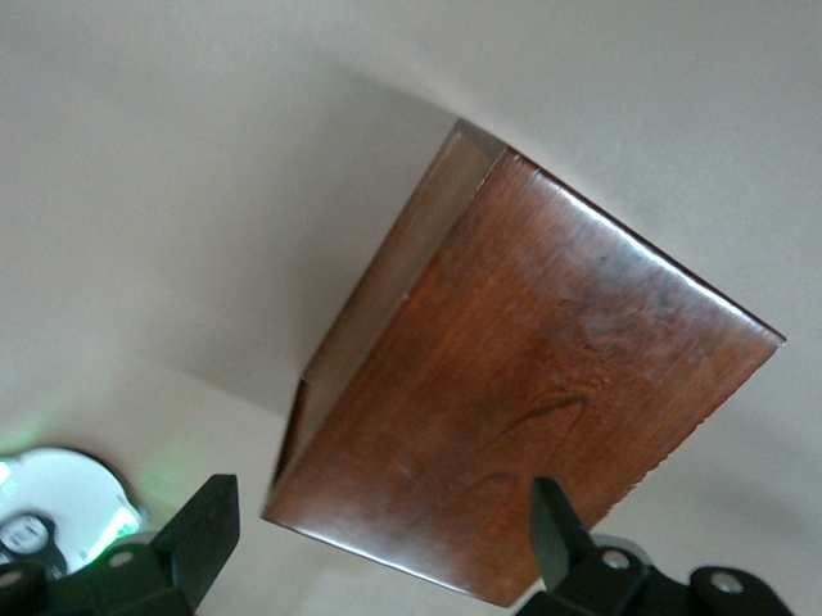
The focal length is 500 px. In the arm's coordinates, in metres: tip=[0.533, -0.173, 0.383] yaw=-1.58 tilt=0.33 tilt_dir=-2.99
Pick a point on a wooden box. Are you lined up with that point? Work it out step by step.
Wooden box: pixel (515, 340)
Spot straight below the gripper: (383, 223)
Gap right in the picture ≈ 0.090 m
Gap up in the picture ≈ -0.036 m
Picture right, in the arm's axes = (cos(yaw), sin(yaw)) = (cos(-1.58), sin(-1.58)) = (-0.009, -1.000)
Picture up, in the arm's axes = (-sin(yaw), cos(yaw)) = (1.000, -0.009)
Move = gap right * picture right + gap up * picture up = 0.090 * (-0.009, -1.000) + (-0.036) * (1.000, -0.009) = (-0.037, -0.090) m
Target = tip + move = (0.533, -0.173) + (-0.037, -0.090) = (0.496, -0.263) m
Length of the move = sqrt((-0.037)^2 + (-0.090)^2) = 0.097 m
Lined up (within 0.02 m)? 0.097 >= 0.02, so no
